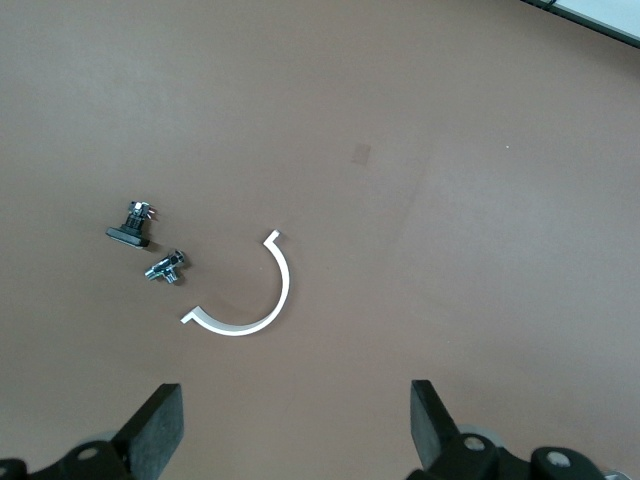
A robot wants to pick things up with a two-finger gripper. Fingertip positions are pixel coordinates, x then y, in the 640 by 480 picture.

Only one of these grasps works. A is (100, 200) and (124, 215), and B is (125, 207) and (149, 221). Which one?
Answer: B

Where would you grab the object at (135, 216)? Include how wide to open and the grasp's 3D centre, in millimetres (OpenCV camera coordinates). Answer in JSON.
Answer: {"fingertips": [[109, 221], [154, 245]], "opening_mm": 75, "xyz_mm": [-284, -16, 573]}

